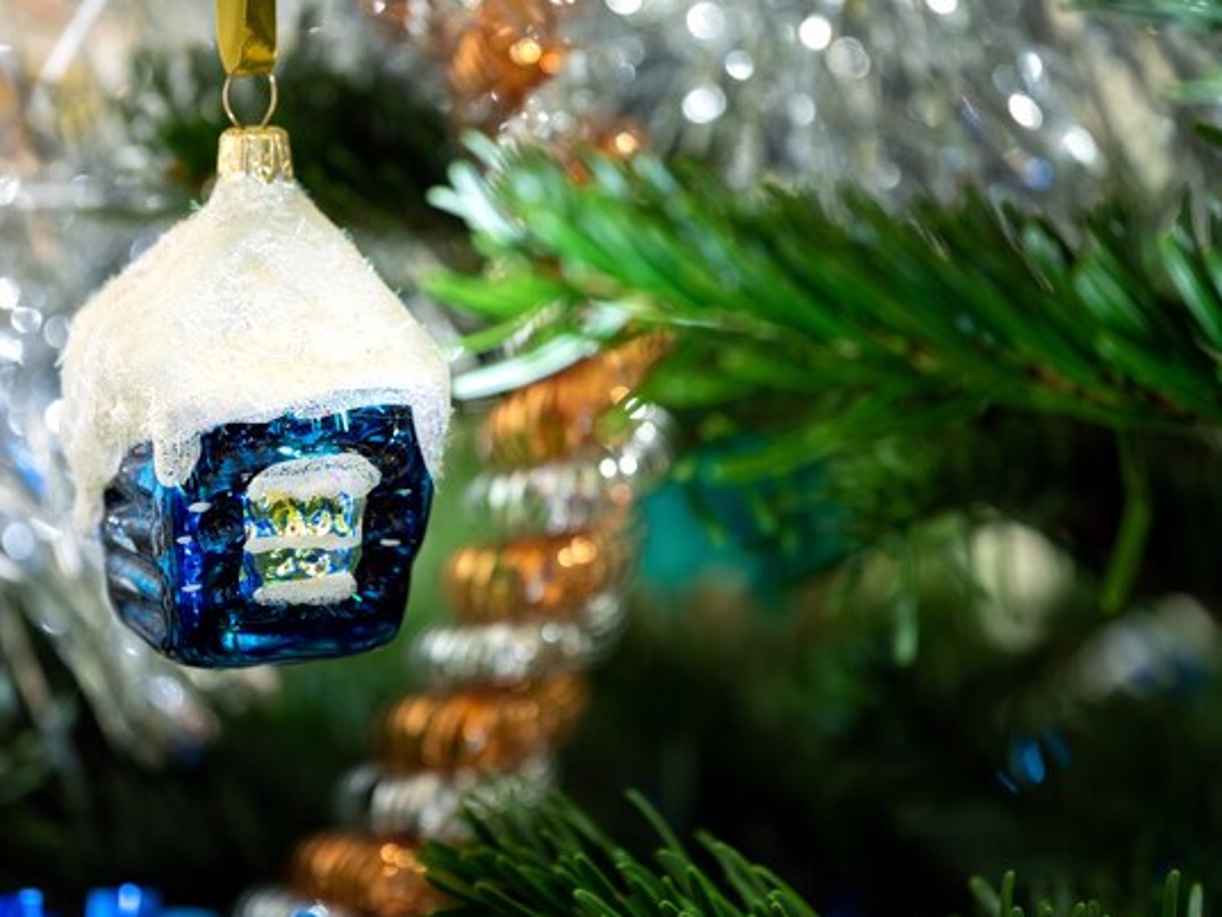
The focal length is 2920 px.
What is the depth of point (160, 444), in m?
0.374
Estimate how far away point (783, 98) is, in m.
0.542
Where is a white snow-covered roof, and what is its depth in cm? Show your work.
Position in the image: (240, 337)
Edge pixels: (62, 383), (399, 301)
Apparent size = √((399 - 62)² + (383 - 301)²) = 347 px
Real size ≈ 4.5 cm
Depth = focal length · real size / apparent size = 2920 · 4.5 / 347 = 37.9 cm
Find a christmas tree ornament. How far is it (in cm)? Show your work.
Position in the image: (504, 629)
Edge pixels: (367, 915), (645, 337)
Apparent size = √((645 - 367)² + (915 - 337)²) = 641 px
Real size ≈ 10.8 cm
Depth = focal length · real size / apparent size = 2920 · 10.8 / 641 = 49.2 cm
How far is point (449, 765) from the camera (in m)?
0.494
